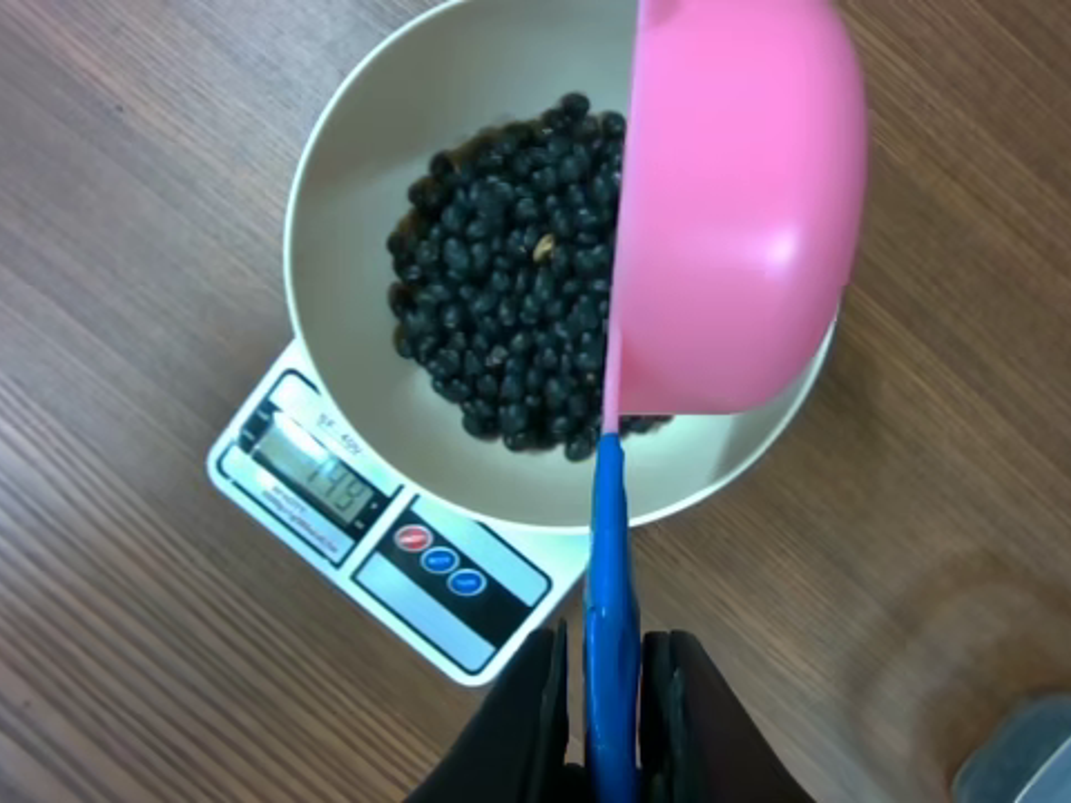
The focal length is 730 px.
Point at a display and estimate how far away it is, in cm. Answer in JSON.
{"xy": [302, 460], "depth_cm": 30.0}
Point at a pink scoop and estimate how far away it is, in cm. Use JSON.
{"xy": [744, 159], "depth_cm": 10.0}
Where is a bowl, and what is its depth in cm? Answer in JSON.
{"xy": [480, 63], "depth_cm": 24.1}
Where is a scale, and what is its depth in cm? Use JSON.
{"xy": [460, 581], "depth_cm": 29.8}
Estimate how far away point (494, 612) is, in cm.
29.9
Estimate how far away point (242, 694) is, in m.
0.32
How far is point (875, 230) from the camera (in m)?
0.32
